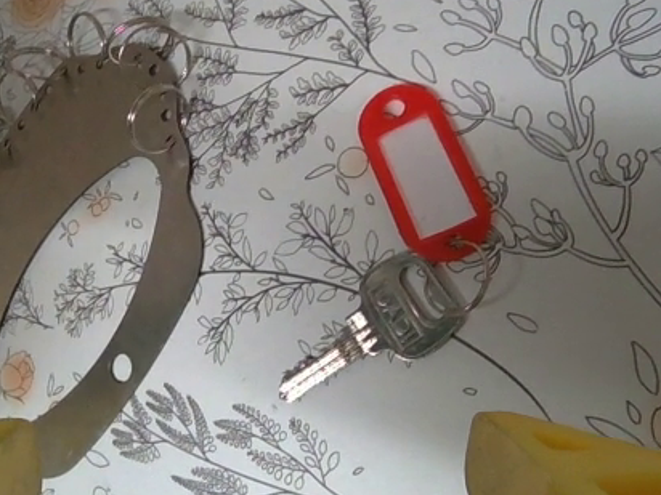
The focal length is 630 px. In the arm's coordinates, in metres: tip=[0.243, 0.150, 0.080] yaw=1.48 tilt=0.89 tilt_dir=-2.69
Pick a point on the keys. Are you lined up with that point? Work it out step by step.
Keys: at (413, 305)
Going straight down, the gripper lands at: (409, 422)
Offset right in the image ≈ 0.005 m
Offset up in the image ≈ 0.028 m
Image right, in the arm's axes = (cos(yaw), sin(yaw)) = (cos(1.48), sin(1.48)) = (0.091, 0.996)
Image up, in the arm's axes = (-sin(yaw), cos(yaw)) = (-0.996, 0.091)
Move = offset right × image right + offset up × image up = 0.005 × (0.091, 0.996) + 0.028 × (-0.996, 0.091) = (-0.027, 0.008) m
New position = tip + move = (0.243, 0.150) + (-0.027, 0.008) = (0.216, 0.158) m
Distance to move = √((-0.027)² + 0.008²) = 0.028 m
Lined up (within 0.02 m)? 0.028 ≥ 0.02, so no
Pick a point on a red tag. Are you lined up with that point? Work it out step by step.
Red tag: at (425, 173)
Going straight down, the gripper lands at: (409, 422)
Offset right in the image ≈ 0.012 m
Offset up in the image ≈ 0.059 m
Image right, in the arm's axes = (cos(yaw), sin(yaw)) = (cos(1.48), sin(1.48)) = (0.091, 0.996)
Image up, in the arm's axes = (-sin(yaw), cos(yaw)) = (-0.996, 0.091)
Move = offset right × image right + offset up × image up = 0.012 × (0.091, 0.996) + 0.059 × (-0.996, 0.091) = (-0.058, 0.017) m
New position = tip + move = (0.243, 0.150) + (-0.058, 0.017) = (0.185, 0.167) m
Distance to move = √((-0.058)² + 0.017²) = 0.060 m
Lined up (within 0.02 m)? 0.060 ≥ 0.02, so no
